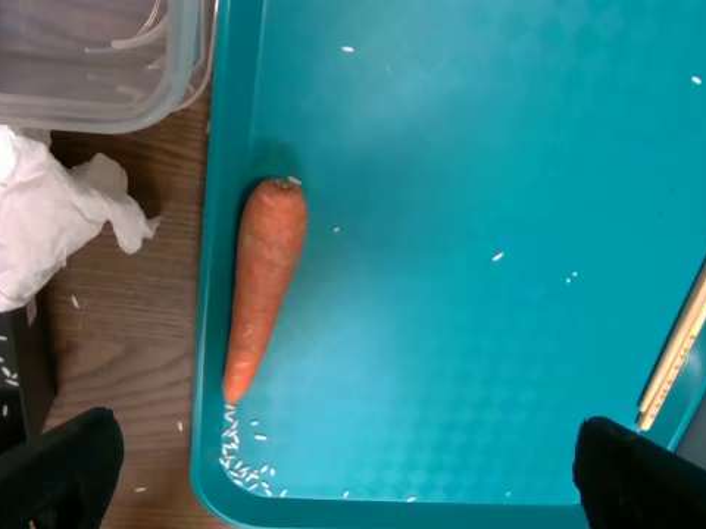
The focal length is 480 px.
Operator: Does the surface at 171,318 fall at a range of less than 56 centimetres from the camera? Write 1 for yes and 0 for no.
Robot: 1
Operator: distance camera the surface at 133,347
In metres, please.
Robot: 0.258 metres
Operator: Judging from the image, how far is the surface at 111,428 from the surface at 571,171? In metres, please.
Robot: 0.230 metres
